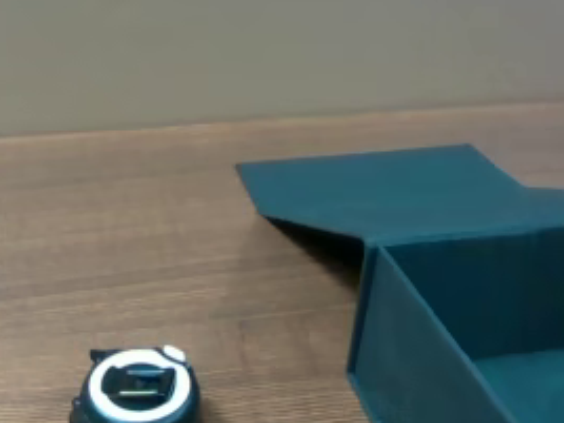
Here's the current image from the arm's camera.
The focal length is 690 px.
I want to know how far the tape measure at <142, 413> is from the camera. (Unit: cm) Roughly 27.4 cm.
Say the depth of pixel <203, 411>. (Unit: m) 0.324 m or so.
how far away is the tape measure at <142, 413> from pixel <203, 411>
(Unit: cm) Best guess: 5.5 cm.
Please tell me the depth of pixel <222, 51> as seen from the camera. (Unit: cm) It's about 59.9 cm away.
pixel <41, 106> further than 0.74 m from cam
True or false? false
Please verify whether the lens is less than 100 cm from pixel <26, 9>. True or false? true
